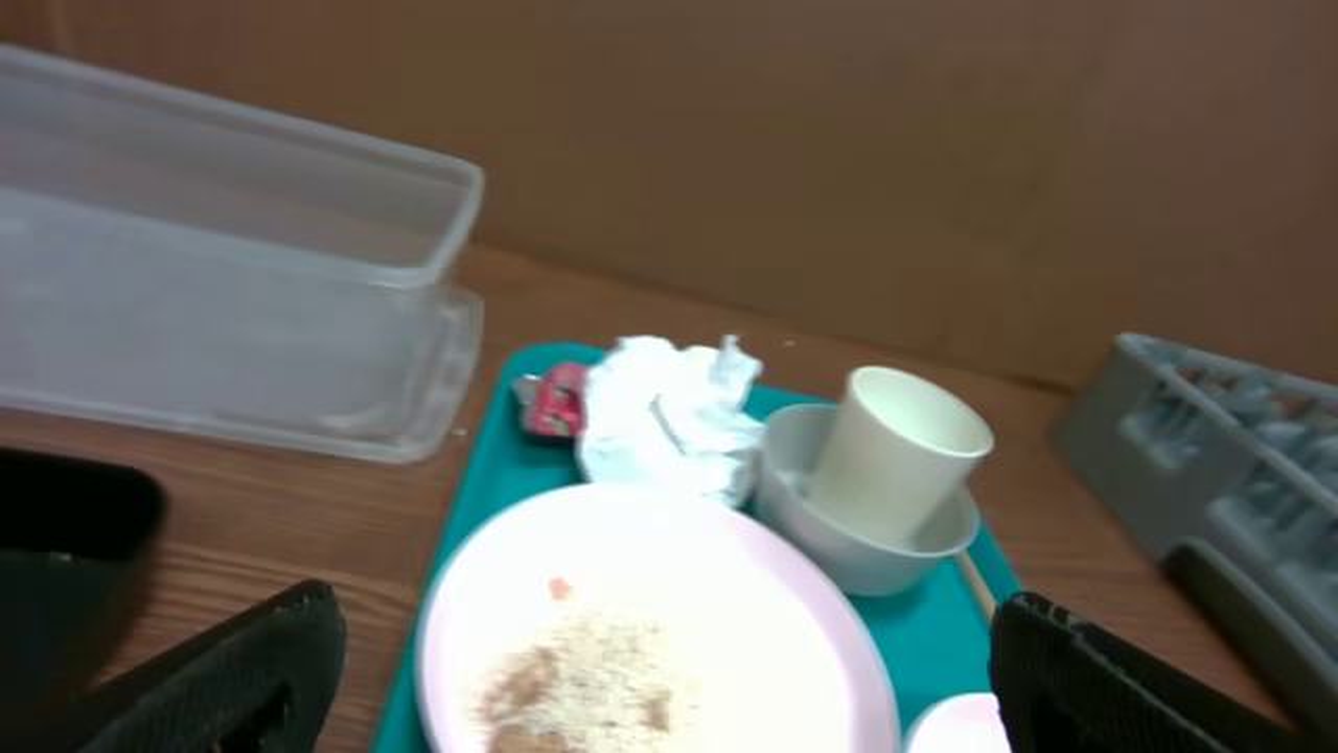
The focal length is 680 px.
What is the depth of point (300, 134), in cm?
40.2
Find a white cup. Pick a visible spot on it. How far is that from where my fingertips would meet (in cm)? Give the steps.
Where the fingertips would meet: pixel (665, 618), depth ≈ 9.5 cm
White cup: pixel (912, 440), depth ≈ 31.8 cm
Forward = object depth - fingertip depth = 31.8 - 9.5 = 22.3 cm
Right of the fingertips ≈ 11.4 cm
Down from the fingertips ≈ -0.5 cm
Distance = √(forward² + right² + down²) = √(22.3² + 11.4² + (-0.5)²) = 25.0 cm
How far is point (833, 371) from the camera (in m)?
0.57
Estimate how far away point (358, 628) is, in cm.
26.2
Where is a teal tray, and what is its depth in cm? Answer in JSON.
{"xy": [927, 624], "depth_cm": 35.0}
